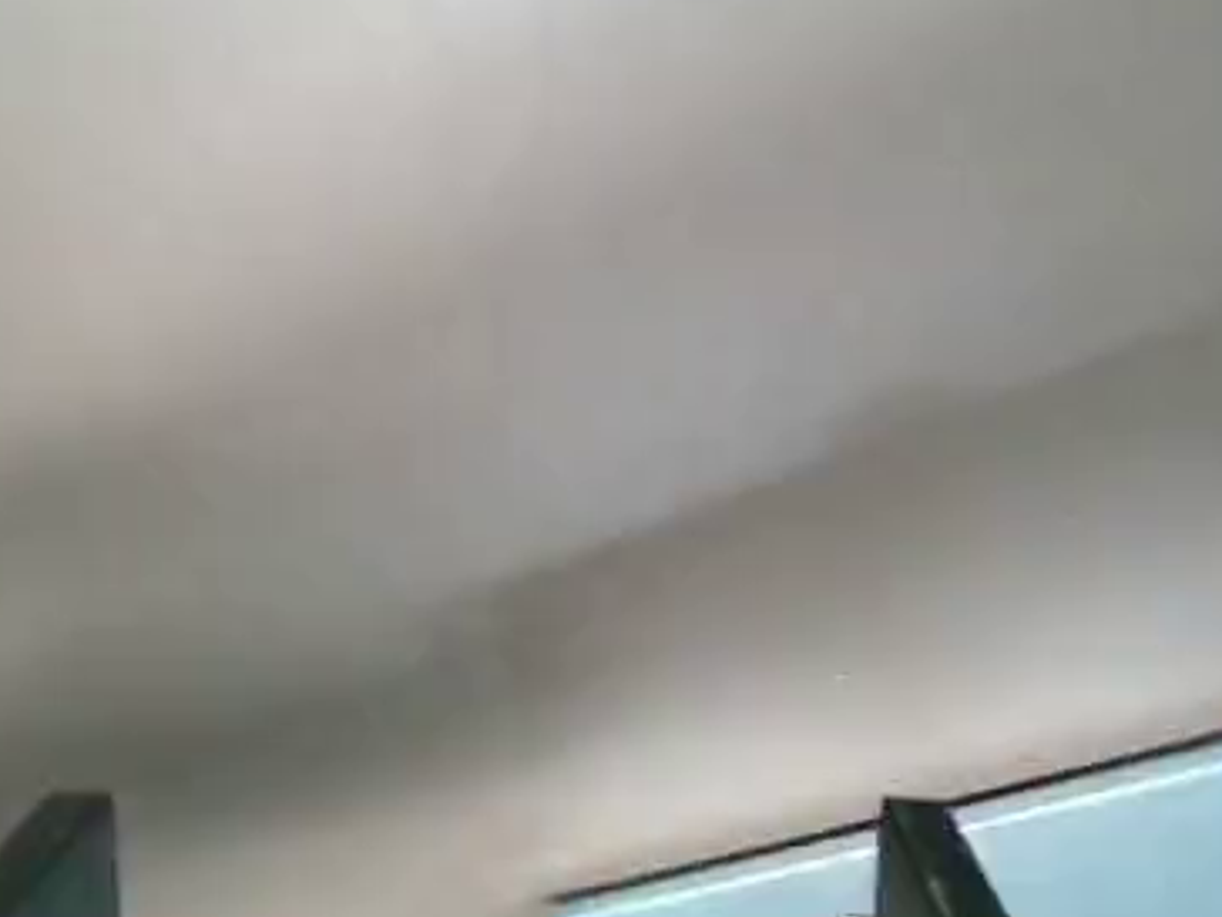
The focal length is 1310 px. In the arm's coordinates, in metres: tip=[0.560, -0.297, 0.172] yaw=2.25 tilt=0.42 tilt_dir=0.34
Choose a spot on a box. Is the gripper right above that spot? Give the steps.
Box: at (1139, 898)
Going straight down, the gripper lands at: (656, 256)
Error right in the image ~ 0.122 m
Error up in the image ~ -0.133 m
Image right, in the arm's axes = (cos(yaw), sin(yaw)) = (cos(2.25), sin(2.25)) = (-0.628, 0.778)
Image up, in the arm's axes = (-sin(yaw), cos(yaw)) = (-0.778, -0.628)
Move = error right * image right + error up * image up = 0.122 * (-0.628, 0.778) + (-0.133) * (-0.778, -0.628) = (0.027, 0.178) m
Target = tip + move = (0.560, -0.297) + (0.027, 0.178) = (0.587, -0.119) m
Distance to move = sqrt(0.027**2 + 0.178**2) = 0.180 m
Lined up (within 0.02 m)? 0.180 >= 0.02, so no
